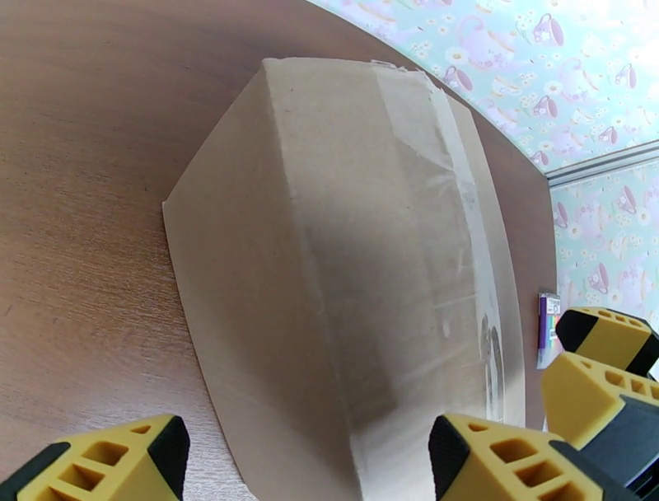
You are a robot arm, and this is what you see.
Is the plain brown cardboard express box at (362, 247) left or right of the gripper, and by how much?
=> right 1.4 cm
Quick one: in the hand's frame, is the plain brown cardboard express box up or down from the tool line, and how far?
=> up 3.6 cm
Along the viewing direction, how far away is the plain brown cardboard express box?
=> 11.4 cm
